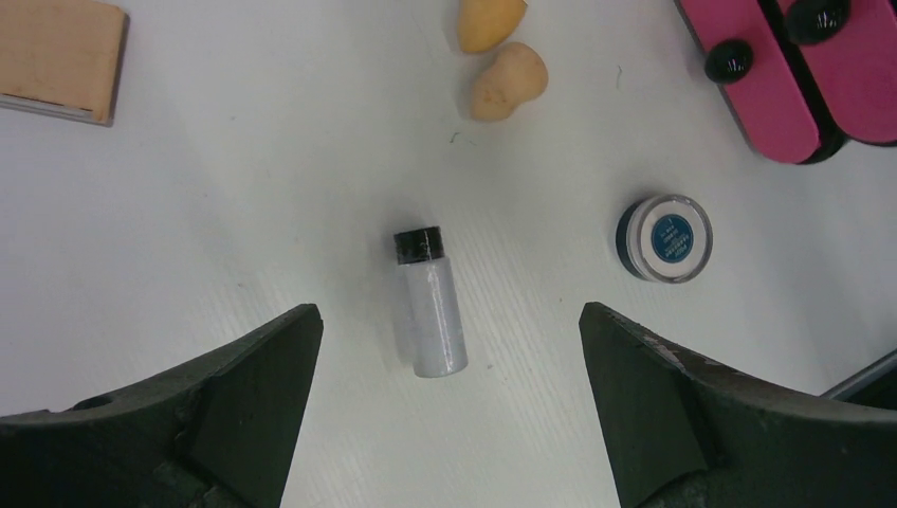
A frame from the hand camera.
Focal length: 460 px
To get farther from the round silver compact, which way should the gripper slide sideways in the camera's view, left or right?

left

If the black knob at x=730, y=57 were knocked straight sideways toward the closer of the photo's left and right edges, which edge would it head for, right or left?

right

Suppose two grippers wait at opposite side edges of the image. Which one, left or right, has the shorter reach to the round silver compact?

right

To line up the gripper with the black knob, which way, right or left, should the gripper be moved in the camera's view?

right

